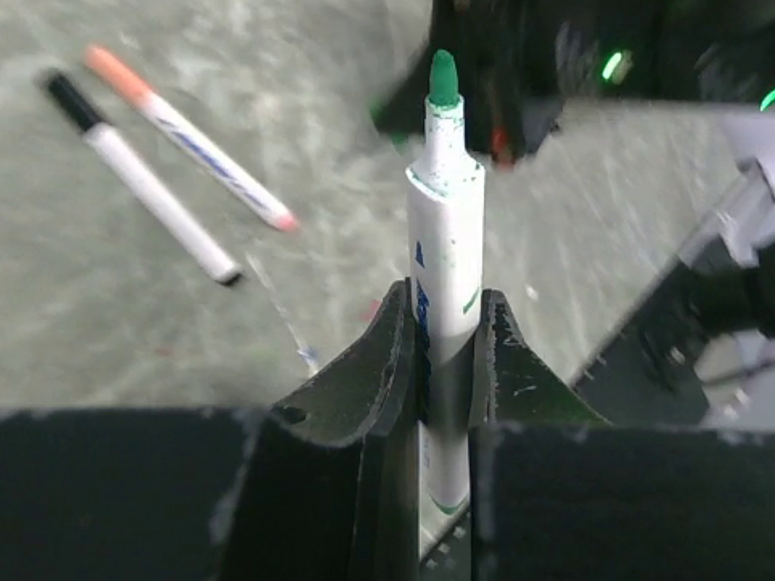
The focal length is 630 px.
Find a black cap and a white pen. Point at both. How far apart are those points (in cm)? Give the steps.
Black cap: at (65, 94), depth ~ 27.5 cm
White pen: at (129, 86), depth ~ 29.3 cm
Difference in the image plane ~ 2.0 cm
Depth difference = 29.3 - 27.5 = 1.8 cm
Straight-line distance = sqrt(difference in the image plane**2 + depth difference**2) = sqrt(2.0**2 + 1.8**2) = 2.7 cm
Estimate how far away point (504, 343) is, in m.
0.11
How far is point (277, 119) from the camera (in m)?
0.35
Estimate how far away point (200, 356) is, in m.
0.29
